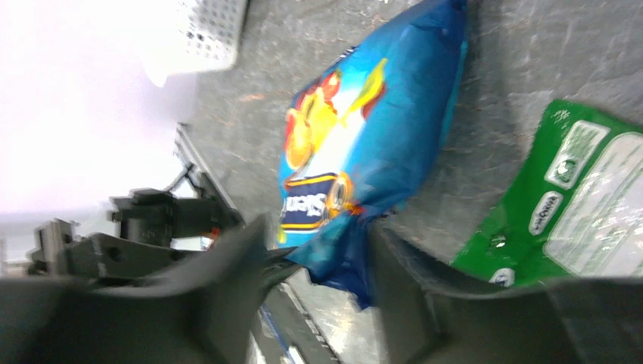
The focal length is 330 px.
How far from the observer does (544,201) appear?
6.08 inches

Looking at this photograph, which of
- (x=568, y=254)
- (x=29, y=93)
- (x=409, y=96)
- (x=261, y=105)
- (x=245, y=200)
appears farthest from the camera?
(x=29, y=93)

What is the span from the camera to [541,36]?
0.16m

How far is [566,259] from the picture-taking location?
137 millimetres

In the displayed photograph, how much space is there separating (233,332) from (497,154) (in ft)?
0.54

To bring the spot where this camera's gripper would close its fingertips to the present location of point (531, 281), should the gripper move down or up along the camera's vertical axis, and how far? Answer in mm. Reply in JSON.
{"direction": "down", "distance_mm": 28}

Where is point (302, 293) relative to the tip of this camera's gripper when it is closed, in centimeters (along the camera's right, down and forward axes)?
(-1.7, 9.7, 18.9)

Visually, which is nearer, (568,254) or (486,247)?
(568,254)

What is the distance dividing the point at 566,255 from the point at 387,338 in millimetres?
94

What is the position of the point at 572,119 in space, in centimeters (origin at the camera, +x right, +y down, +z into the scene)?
(11.4, -2.9, 14.7)

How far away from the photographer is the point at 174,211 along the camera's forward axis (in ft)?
1.53

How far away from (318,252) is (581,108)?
0.14 metres

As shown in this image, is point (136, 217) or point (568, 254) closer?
point (568, 254)

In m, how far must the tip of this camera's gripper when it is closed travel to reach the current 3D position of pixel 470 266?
0.09

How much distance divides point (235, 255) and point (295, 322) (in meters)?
0.28

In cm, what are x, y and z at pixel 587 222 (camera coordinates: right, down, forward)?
(10.9, 1.6, 13.3)

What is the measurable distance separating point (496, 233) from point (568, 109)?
0.224 feet

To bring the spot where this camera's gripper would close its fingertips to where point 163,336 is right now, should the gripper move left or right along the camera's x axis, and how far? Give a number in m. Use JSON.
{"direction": "left", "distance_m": 0.024}

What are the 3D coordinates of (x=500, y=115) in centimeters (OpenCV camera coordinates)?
(9.9, -3.7, 17.9)

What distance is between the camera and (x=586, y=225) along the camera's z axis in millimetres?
133

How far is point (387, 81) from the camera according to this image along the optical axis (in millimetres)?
175

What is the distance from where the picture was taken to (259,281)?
12.0cm

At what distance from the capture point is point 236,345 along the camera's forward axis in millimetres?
89

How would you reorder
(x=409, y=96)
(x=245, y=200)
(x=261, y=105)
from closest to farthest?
(x=409, y=96) → (x=261, y=105) → (x=245, y=200)

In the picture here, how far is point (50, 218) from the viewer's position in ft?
2.26

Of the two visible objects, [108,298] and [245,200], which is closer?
[108,298]

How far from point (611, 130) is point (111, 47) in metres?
0.73
